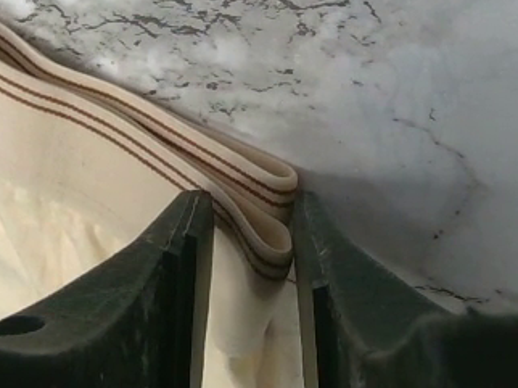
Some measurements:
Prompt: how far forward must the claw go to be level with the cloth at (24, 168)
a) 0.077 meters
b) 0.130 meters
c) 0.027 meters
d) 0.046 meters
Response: c

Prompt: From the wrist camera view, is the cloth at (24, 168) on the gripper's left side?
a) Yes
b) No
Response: a

